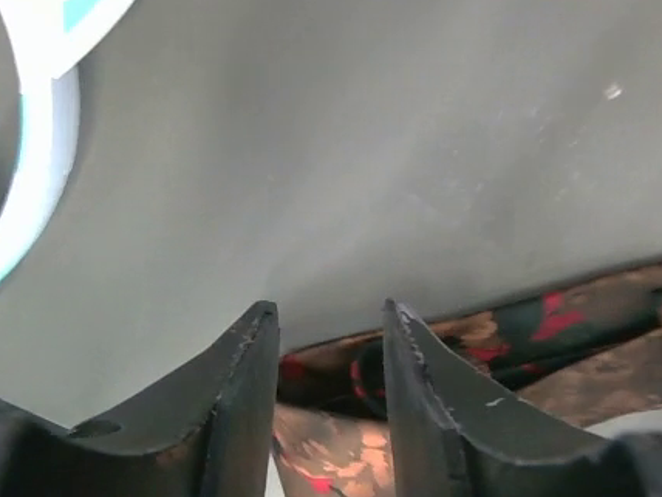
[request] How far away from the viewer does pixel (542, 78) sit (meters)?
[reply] 0.194 meters
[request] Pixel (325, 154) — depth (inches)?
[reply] 8.1 inches
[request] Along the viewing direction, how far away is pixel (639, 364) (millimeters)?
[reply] 223 millimeters
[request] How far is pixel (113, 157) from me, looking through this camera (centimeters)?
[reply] 20.6 centimeters
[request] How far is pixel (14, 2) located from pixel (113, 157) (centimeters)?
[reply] 6.1 centimeters
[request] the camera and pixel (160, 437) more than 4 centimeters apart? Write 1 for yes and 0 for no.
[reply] 1
